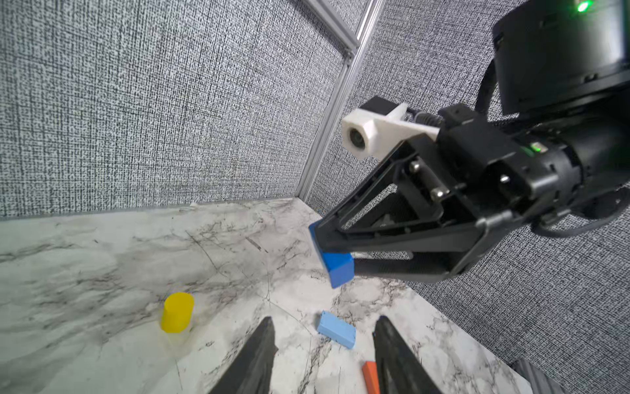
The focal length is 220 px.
what is distance of point 93,141 to the camera
(in mm)
Answer: approx. 346 millimeters
what is distance of point 236,240 to the camera
(in mm)
Answer: approx. 438 millimeters
what is distance of point 468,177 to the camera
(in mm)
Answer: approx. 116 millimeters
what is distance of point 132,202 to the camera
(in mm)
Answer: approx. 418 millimeters
what is distance of point 267,318 to the camera
(in mm)
Answer: approx. 96 millimeters
what is distance of point 432,200 to the camera
(in mm)
Answer: approx. 120 millimeters
In three-dimensional space, how far apart are point 432,200 and point 468,177 in mm?
Answer: approx. 21 millimeters
